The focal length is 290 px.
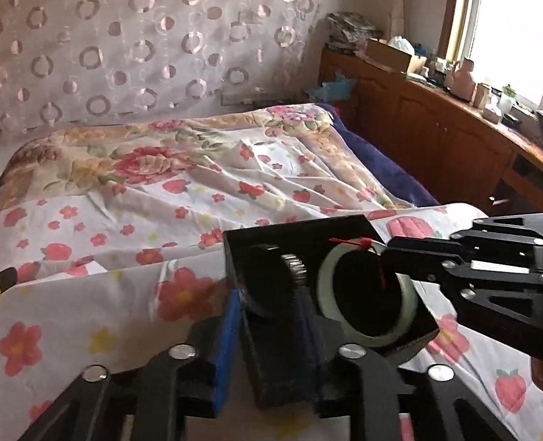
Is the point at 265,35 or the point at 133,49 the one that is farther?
the point at 265,35

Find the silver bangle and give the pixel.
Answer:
(294,268)

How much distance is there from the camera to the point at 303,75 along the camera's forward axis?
6.455ft

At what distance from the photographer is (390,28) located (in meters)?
1.580

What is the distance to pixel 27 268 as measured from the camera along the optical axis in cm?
42.5

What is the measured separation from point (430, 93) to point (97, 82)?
1.896 metres

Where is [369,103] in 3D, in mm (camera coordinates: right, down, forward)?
(618, -736, 1663)

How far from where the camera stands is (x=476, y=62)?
135.8 cm

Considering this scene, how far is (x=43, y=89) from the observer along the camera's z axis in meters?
1.243

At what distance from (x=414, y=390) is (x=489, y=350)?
9.53 inches

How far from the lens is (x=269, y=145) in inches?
41.29

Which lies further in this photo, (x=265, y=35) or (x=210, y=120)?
(x=265, y=35)

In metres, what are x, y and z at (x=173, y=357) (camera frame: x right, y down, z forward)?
(-0.029, 0.041, 0.078)

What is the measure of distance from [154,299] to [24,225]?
630mm

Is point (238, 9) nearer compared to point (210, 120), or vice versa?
point (210, 120)

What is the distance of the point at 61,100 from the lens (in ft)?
4.442

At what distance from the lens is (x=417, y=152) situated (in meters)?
1.443

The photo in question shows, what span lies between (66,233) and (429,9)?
7.424 feet
